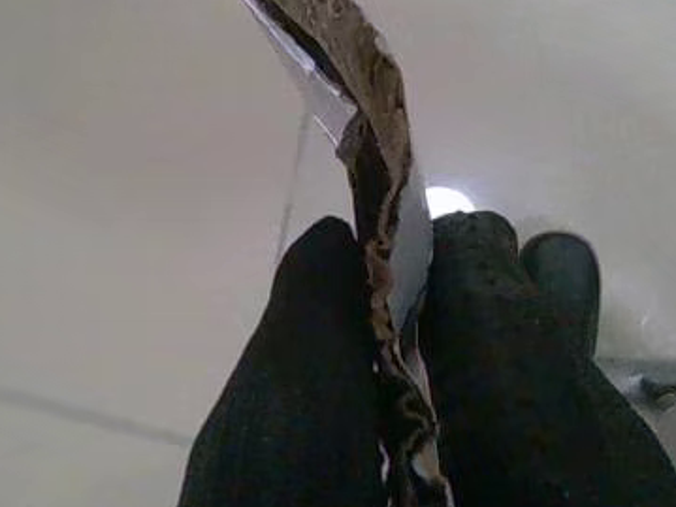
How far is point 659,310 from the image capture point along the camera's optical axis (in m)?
0.538

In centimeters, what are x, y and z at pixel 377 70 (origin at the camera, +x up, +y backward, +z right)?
(1.9, -7.8, 0.4)

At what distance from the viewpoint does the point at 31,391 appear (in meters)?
0.625

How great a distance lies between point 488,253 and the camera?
8.1 cm

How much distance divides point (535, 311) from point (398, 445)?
0.018m

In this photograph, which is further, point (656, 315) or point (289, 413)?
point (656, 315)

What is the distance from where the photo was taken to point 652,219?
1.763 ft

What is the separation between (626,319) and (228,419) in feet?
1.710

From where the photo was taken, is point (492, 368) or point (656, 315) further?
point (656, 315)

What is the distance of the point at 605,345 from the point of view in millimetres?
544

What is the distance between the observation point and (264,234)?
0.573 m

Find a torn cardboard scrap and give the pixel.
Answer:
[330,63]

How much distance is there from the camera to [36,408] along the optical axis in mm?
625

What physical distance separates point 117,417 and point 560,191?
379mm

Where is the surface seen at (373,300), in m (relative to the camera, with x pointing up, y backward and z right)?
(-0.005, -0.078, 0.004)

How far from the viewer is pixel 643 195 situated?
538 millimetres
